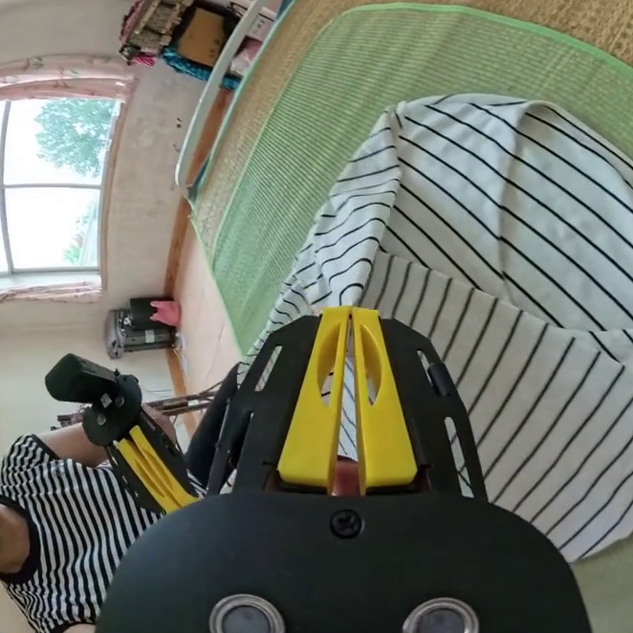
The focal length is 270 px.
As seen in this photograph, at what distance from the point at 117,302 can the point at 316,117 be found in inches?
166.17

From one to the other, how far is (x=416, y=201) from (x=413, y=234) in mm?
37

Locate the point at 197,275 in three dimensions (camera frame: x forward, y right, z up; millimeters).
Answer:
(2712, -1276, 430)

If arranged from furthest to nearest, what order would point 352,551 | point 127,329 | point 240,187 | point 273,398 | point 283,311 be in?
point 127,329 → point 240,187 → point 283,311 → point 273,398 → point 352,551

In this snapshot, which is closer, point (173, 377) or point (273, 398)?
point (273, 398)

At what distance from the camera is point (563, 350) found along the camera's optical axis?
0.512 ft

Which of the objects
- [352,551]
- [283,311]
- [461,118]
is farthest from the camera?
[283,311]

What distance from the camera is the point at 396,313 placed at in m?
0.28

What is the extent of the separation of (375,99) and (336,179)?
4.96 inches

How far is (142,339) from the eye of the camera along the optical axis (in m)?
3.55

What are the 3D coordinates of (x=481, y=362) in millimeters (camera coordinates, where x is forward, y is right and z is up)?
(213, 150, -43)

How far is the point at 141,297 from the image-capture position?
141.62 inches

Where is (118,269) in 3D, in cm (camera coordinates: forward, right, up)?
(303.9, -267.5, 62.4)

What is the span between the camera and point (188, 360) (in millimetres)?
3187

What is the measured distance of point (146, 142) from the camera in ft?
7.01

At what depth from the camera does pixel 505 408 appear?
0.19 meters

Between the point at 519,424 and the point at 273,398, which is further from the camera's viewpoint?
the point at 519,424

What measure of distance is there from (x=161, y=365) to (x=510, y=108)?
434.5 centimetres

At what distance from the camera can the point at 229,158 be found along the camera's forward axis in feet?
2.06

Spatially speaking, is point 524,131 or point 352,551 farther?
point 524,131

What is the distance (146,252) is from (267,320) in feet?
11.65

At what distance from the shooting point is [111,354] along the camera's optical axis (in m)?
3.31

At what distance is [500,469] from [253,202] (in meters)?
0.59
